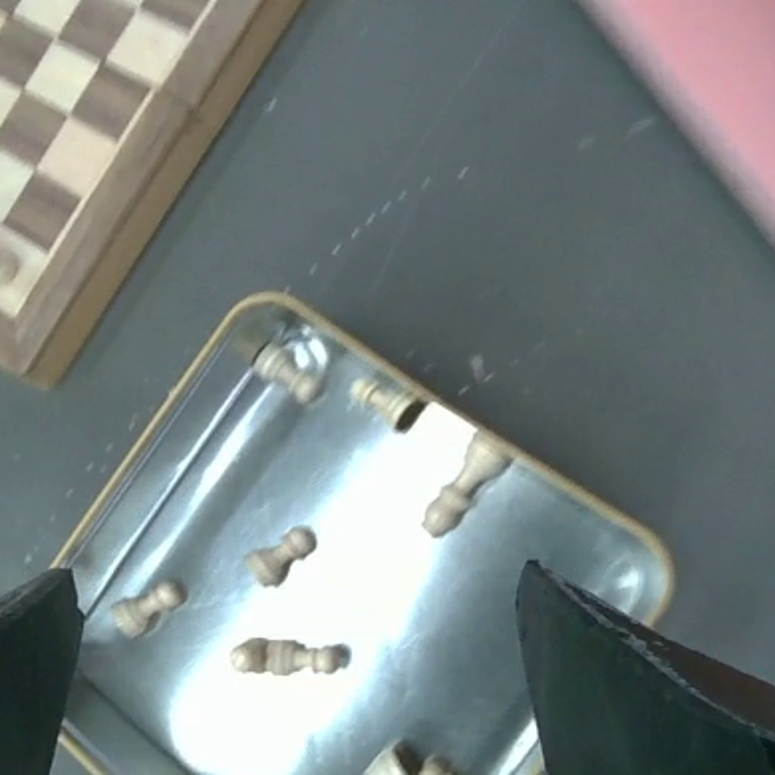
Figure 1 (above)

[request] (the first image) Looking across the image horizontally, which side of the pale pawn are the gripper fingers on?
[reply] Right
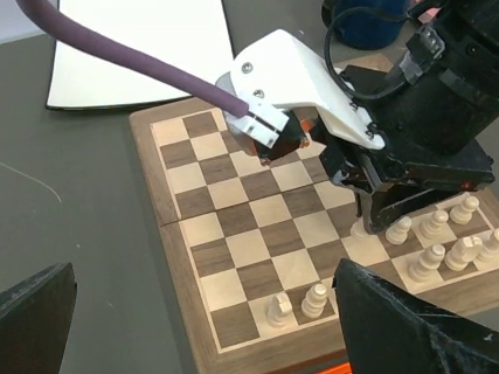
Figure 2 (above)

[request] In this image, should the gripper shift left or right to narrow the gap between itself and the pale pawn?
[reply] Right
